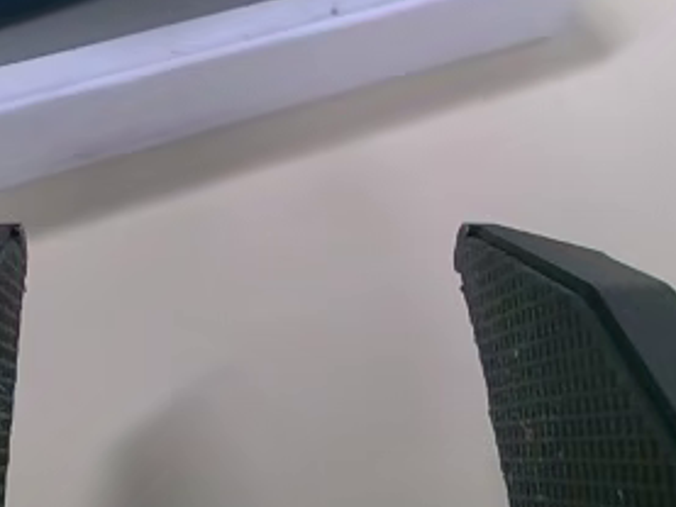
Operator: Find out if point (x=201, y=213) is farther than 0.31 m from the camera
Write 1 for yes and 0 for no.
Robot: 0
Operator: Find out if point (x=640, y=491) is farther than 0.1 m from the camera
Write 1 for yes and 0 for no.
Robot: 0
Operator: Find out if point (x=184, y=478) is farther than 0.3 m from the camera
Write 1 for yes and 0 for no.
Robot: 0
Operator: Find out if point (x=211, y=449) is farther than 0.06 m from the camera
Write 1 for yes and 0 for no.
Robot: 1
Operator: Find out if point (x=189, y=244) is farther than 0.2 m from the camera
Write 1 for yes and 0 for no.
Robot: 0
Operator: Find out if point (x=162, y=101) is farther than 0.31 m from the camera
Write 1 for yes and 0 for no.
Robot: 0
